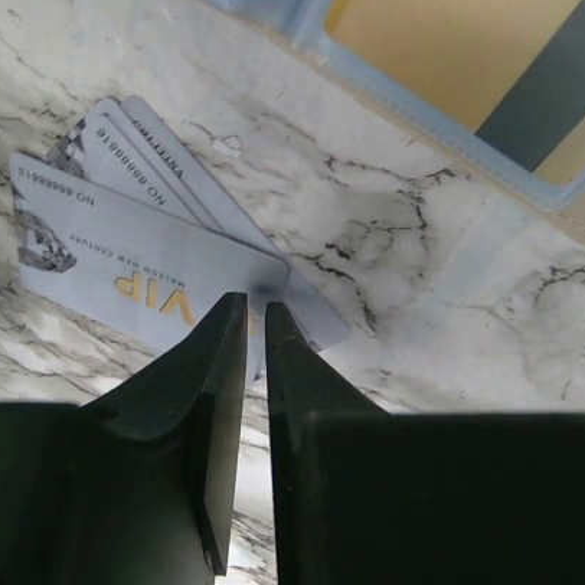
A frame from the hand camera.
Horizontally speaking, is the card holder at (x=539, y=33) right of the tool tip?
[1] Yes
[2] No

1

how much do we shift the wrist sideways to center the fingers on the pale silver card at (x=136, y=268)
[1] left: 0.036 meters
[2] right: 0.036 meters

1

What distance separates the card holder at (x=539, y=33) from the camera?
[1] 0.131 meters
[2] 0.092 meters
[3] 0.065 meters

2

How much further along its pointing direction must the tool tip go to reach the level of the pale silver card at (x=136, y=268)?

0.023 meters

